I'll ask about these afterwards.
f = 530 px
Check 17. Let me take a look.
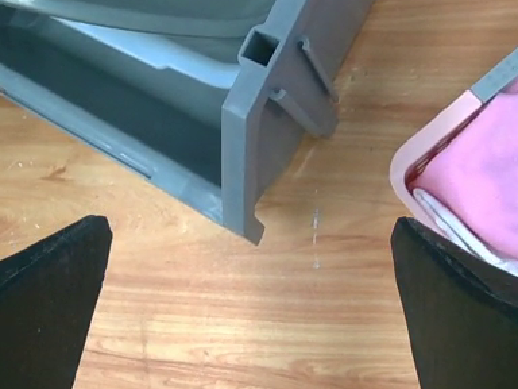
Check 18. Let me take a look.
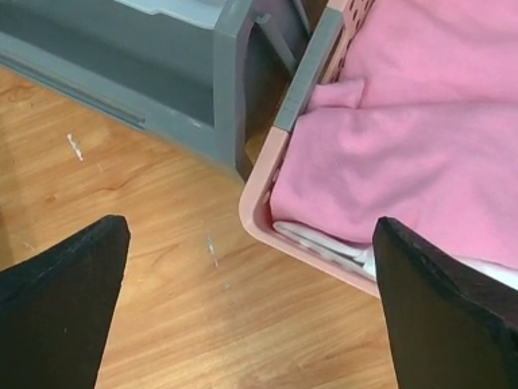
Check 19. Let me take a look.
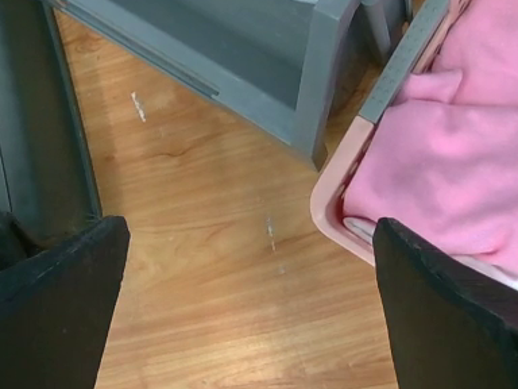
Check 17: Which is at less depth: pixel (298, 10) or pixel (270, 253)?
Pixel (298, 10).
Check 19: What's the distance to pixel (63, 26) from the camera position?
About 438 millimeters.
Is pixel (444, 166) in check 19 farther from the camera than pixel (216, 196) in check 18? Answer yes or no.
No.
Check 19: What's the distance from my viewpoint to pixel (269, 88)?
About 305 millimeters.
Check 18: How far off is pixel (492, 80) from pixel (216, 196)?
About 211 millimeters.
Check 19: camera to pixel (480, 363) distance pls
About 76 millimeters.
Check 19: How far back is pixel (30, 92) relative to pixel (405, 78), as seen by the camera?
About 112 millimeters.
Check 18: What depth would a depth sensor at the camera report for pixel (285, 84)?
About 336 millimeters.
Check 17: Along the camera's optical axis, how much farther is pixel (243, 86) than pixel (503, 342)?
About 136 millimeters.
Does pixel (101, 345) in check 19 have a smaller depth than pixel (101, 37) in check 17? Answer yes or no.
Yes.
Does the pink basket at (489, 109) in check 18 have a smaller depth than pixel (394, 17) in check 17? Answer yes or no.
Yes.
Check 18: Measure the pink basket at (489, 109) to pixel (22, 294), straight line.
About 276 millimeters.
